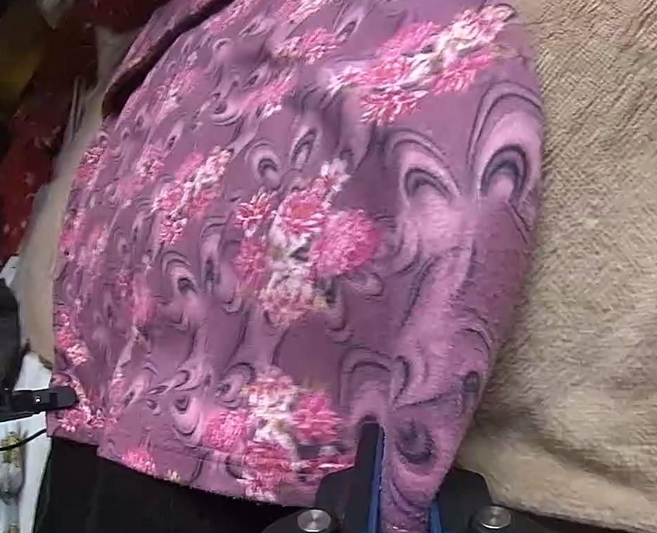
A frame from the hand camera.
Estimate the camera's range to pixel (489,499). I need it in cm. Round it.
Depth: 8 cm.

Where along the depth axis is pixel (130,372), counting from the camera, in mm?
Estimated at 233 mm.

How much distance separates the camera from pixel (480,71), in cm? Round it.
Roughly 11 cm.

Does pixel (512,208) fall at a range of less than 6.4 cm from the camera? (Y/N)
N

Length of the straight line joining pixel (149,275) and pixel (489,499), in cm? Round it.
Just about 21 cm.

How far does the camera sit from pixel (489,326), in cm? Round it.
Estimated at 9 cm.

